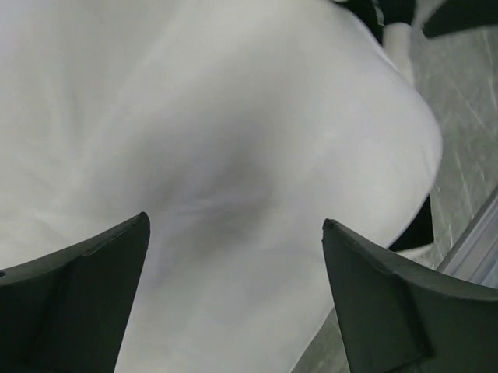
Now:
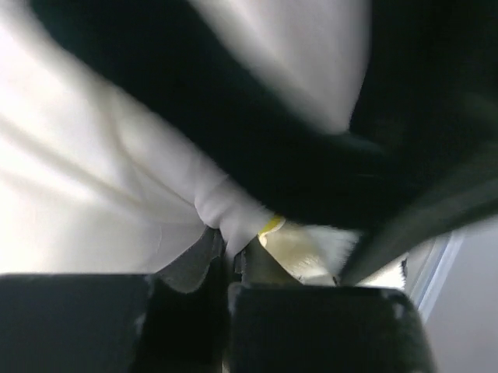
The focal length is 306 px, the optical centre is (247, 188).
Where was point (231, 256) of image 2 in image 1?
on the gripper
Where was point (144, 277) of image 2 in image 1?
on the gripper
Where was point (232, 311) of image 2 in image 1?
on the gripper
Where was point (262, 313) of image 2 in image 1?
on the gripper
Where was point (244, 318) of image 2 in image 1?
on the gripper
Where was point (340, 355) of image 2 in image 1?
on the gripper
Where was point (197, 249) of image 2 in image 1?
on the gripper
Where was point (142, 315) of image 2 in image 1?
on the gripper
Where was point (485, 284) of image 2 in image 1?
out of view
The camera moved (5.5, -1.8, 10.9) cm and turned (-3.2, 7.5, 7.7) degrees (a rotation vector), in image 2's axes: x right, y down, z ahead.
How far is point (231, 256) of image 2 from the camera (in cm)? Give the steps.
Match in image 1: it moves with the camera, so can't triangulate
Estimated depth: about 9.5 cm
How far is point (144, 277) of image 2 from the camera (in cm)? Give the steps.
Match in image 1: it moves with the camera, so can't triangulate
Estimated depth: about 3.6 cm
